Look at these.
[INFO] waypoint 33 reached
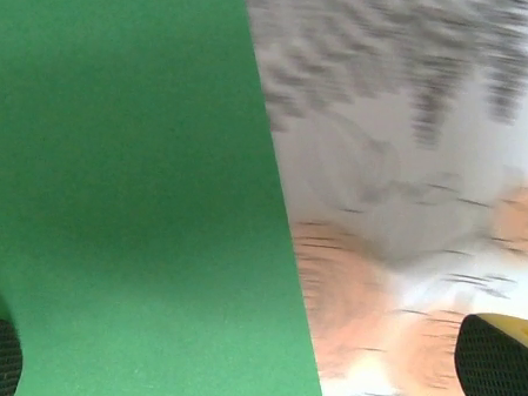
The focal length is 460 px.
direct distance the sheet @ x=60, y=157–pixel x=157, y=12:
0.034m
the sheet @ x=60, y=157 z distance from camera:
0.086m
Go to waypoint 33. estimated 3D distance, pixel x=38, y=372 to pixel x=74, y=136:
0.051m
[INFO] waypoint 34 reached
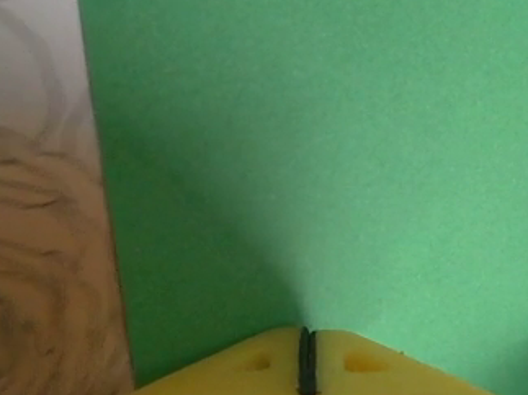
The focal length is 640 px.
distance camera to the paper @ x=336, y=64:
0.086m
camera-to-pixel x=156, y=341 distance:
0.082m
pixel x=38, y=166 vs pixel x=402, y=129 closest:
pixel x=38, y=166
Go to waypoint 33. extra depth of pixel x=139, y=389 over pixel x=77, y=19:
0.021m
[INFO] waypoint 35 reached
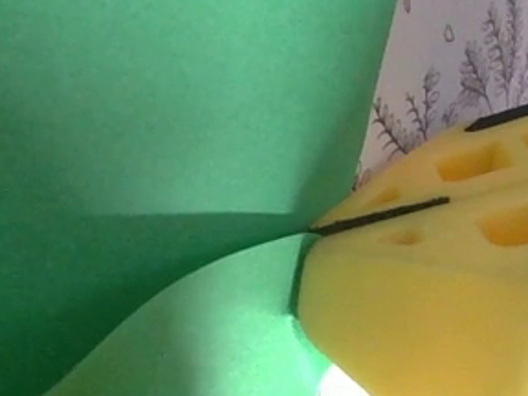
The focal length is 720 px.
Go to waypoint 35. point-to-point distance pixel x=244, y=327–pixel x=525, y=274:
0.037m
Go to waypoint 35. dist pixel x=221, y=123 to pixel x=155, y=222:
0.014m
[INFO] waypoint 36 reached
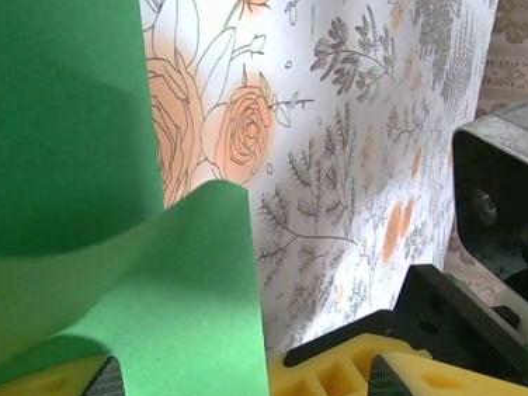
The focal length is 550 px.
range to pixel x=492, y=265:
0.149m
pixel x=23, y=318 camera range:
0.074m
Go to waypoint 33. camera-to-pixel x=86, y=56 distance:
0.083m
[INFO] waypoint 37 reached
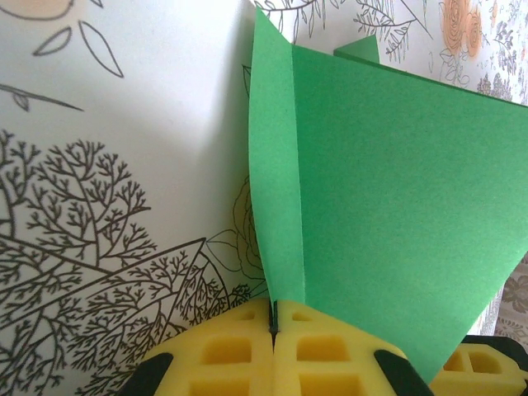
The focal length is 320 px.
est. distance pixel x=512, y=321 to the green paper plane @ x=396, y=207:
0.666m
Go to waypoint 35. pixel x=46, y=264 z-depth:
0.068m
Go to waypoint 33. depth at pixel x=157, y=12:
0.084m
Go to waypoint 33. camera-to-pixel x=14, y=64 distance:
0.080m
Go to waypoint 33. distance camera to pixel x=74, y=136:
0.086m
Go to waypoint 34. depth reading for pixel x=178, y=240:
0.080m
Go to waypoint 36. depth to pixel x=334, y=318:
0.259m
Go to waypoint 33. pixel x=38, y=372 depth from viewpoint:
0.096m
